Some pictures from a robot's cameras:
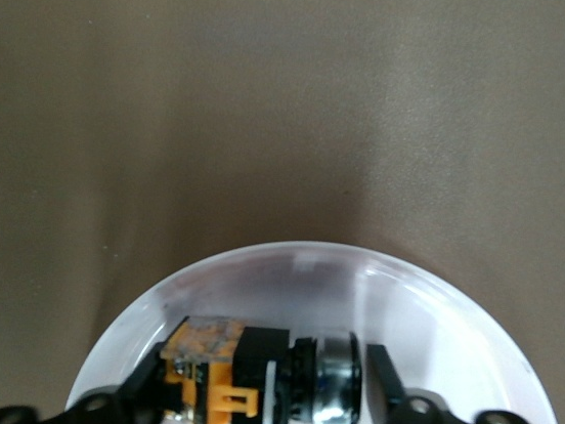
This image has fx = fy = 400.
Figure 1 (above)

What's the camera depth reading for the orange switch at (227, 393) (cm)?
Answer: 12.6
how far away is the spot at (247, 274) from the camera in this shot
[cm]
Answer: 15.3
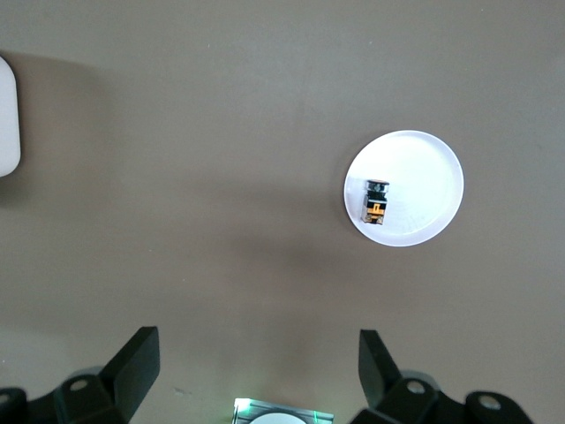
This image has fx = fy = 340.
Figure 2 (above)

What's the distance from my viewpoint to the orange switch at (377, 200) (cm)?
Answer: 52.4
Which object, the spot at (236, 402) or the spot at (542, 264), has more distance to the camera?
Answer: spot at (236, 402)
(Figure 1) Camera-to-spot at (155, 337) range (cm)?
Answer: 15.6
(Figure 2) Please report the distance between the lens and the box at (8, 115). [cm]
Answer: 53.3
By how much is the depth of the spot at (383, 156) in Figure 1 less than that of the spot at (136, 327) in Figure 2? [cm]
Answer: 49.3
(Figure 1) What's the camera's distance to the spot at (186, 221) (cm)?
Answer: 16.0
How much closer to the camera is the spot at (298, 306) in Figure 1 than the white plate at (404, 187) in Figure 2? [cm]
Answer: 39.3
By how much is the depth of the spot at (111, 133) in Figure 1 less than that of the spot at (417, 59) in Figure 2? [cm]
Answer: 34.4
